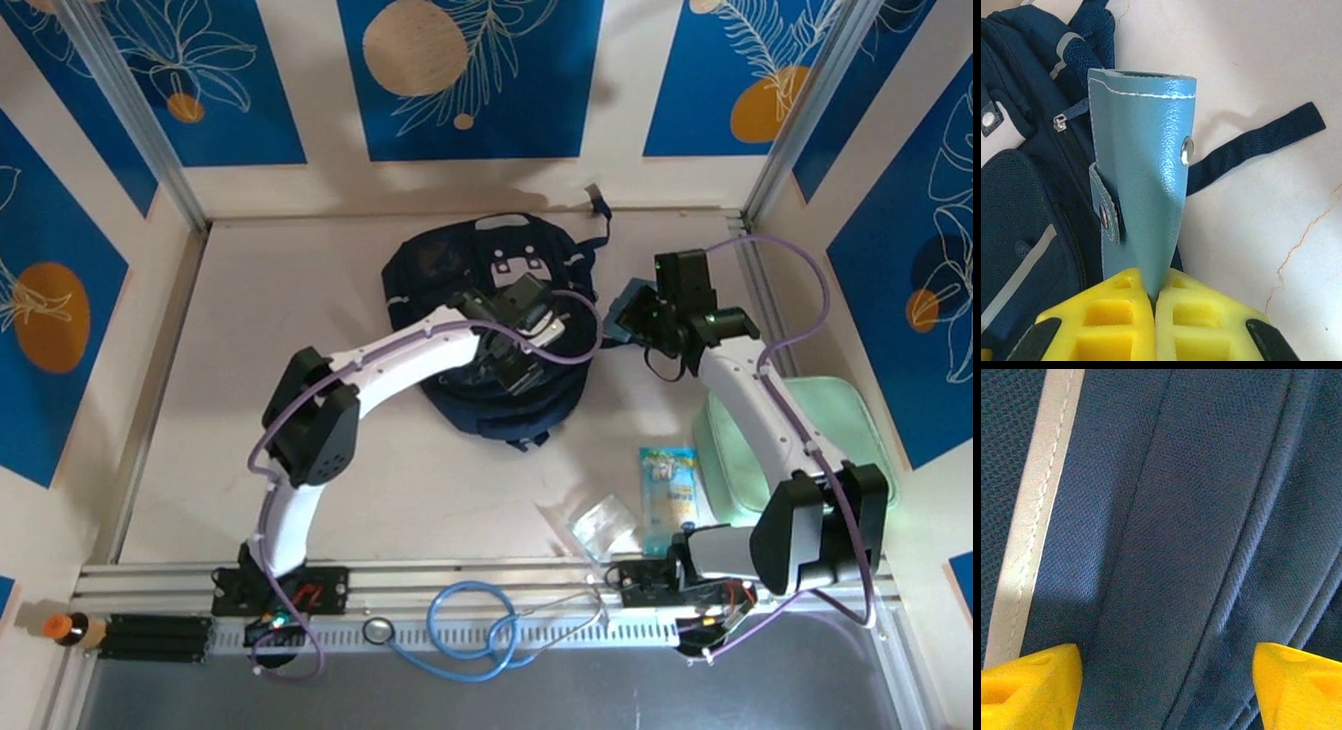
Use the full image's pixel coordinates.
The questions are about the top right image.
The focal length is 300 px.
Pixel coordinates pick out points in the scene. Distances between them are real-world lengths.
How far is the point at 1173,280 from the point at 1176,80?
0.054 meters

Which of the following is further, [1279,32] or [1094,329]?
[1279,32]

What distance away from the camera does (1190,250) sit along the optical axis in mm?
268

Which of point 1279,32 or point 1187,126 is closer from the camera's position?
point 1187,126

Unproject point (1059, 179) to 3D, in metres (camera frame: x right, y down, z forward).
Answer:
(-0.079, -0.001, 0.226)

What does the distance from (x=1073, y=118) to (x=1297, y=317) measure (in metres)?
0.238

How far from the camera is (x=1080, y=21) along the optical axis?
0.310 m

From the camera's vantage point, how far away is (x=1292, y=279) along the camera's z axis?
234 mm

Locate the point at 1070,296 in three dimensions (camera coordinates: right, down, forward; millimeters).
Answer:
(-59, 76, 190)

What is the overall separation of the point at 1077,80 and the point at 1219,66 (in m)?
0.132

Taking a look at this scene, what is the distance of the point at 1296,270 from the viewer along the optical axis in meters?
0.234

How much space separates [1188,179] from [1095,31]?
0.594 ft

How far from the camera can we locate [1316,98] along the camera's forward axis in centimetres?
23.9

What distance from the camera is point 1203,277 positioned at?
262 millimetres

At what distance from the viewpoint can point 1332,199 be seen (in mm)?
228

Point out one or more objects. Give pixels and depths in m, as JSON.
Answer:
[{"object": "blue wallet", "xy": [1141, 166], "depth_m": 0.068}, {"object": "black strap", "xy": [1256, 142], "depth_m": 0.252}]

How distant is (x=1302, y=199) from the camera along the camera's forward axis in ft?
0.773

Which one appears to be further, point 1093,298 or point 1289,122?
point 1289,122
